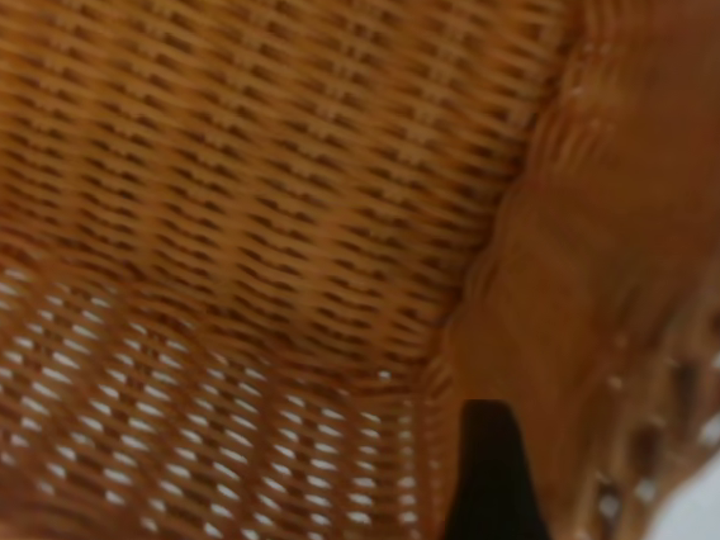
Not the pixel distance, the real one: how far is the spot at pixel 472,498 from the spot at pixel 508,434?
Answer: 0.7 inches.
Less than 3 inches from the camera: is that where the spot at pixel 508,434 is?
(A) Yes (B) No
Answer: (B)
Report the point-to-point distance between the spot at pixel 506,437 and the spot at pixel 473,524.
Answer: 0.9 inches.
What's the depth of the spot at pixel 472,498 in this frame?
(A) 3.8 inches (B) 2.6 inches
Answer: (A)
